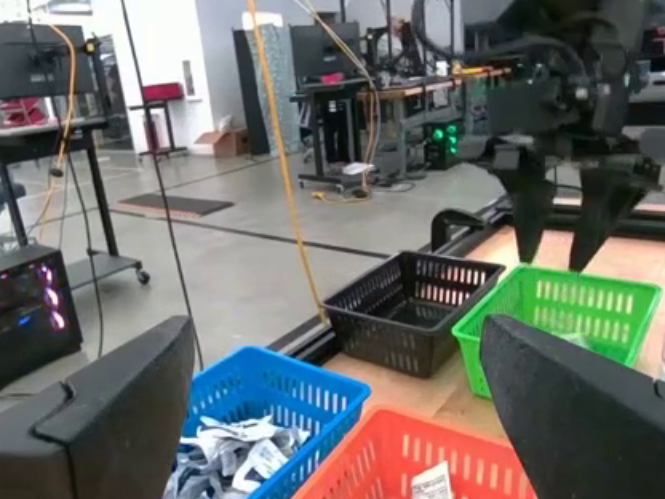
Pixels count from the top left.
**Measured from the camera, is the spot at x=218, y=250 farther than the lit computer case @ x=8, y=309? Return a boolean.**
True

